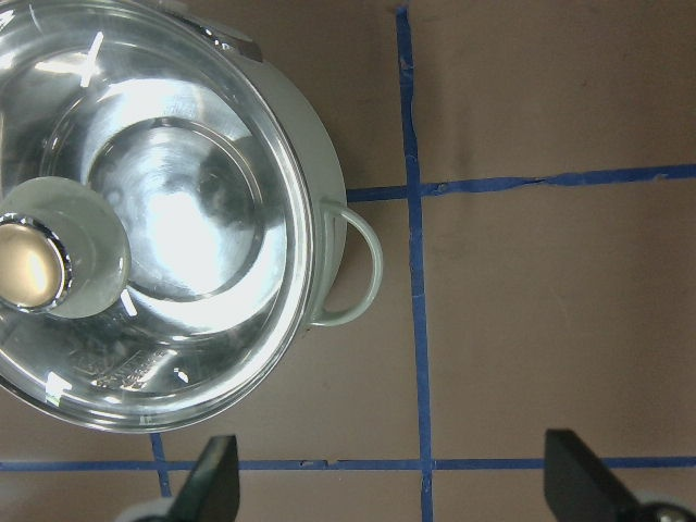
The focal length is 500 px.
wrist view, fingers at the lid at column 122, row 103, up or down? up
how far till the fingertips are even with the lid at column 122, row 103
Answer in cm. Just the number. 17.3
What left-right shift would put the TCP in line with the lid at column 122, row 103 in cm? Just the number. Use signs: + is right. -15.8
